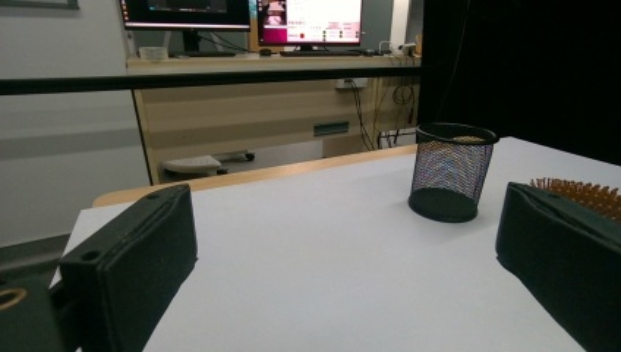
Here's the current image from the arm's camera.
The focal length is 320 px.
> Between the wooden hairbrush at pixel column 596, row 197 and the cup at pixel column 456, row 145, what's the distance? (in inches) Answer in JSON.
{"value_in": 7.4}
